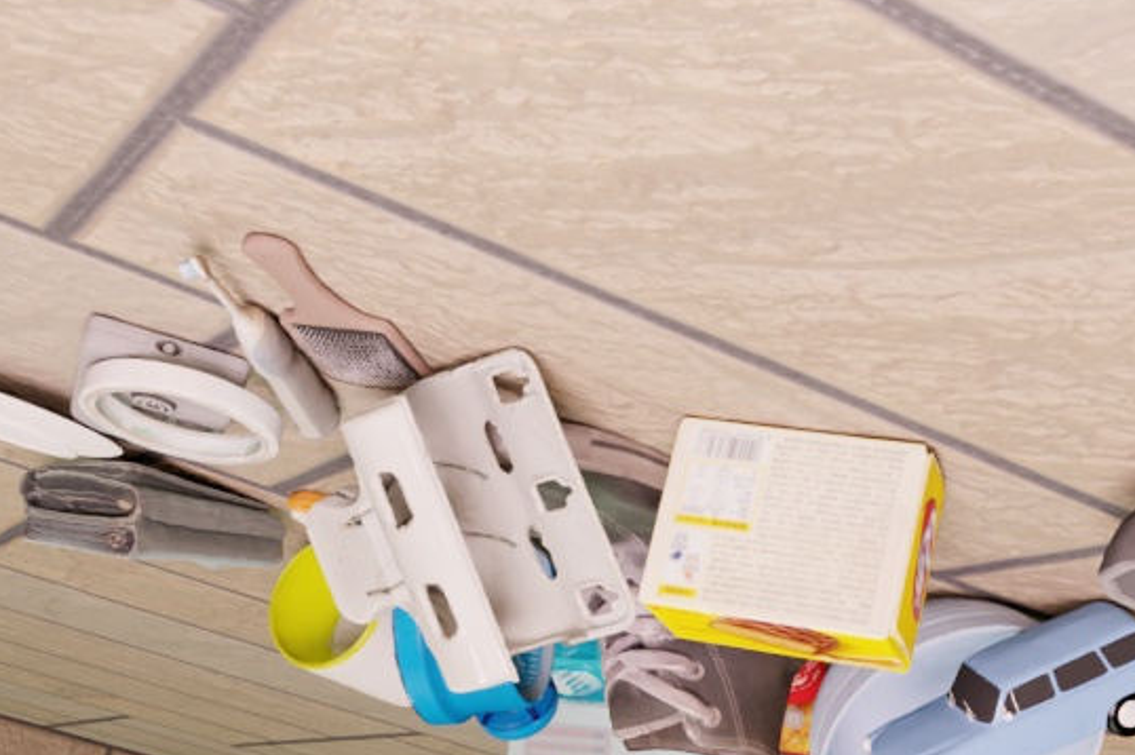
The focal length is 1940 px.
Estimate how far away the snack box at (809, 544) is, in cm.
79.4
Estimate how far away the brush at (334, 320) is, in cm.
76.7
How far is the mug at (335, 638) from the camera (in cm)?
119.7
